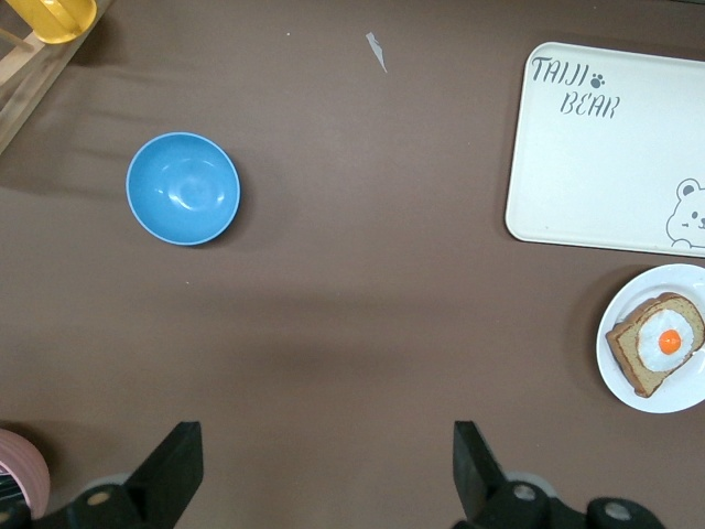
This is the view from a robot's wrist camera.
### Tell me the distance from the camera to point (42, 151). [m] No need to be exact.
0.54 m.

### How far apart are point (511, 153) and point (424, 295) in real space, point to point (m)? No need to be exact.
0.23 m.

### What's the distance to point (511, 153) from the camera position (m)? No need to be exact.
0.59 m.

### depth of point (584, 267)
[m] No need to be exact.
0.62 m.

### What's the camera's distance to point (424, 295) (m)? No need to be exact.
0.61 m.

### Work out how far point (477, 84) is from the camera's viewpoint. [m] No need to be exact.
0.57 m.

### Distance between point (42, 151) and point (517, 273) please
[m] No need to be exact.
0.66 m.

